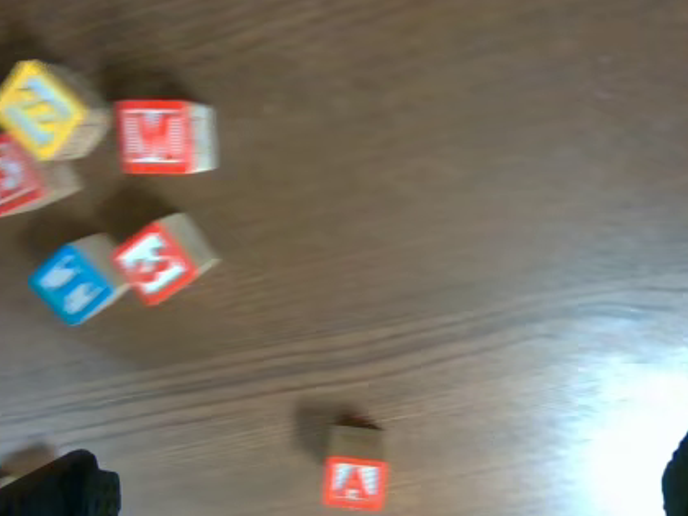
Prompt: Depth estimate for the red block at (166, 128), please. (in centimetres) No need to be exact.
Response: 23 cm.

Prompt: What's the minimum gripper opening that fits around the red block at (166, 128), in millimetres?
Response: Around 30 mm, I'd say.

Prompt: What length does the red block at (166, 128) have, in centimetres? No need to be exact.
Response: About 4 cm.

